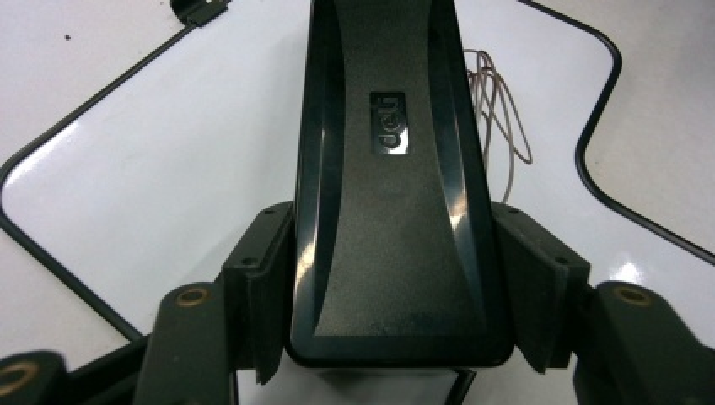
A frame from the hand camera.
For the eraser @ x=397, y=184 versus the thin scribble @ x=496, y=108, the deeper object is the thin scribble.
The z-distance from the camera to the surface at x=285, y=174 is 0.128 metres.
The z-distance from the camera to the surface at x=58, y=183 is 0.123 metres.
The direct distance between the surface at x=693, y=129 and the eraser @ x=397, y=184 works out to 0.149 metres.
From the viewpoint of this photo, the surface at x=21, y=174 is 0.124 metres away.
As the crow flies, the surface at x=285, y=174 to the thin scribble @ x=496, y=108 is 0.086 metres.
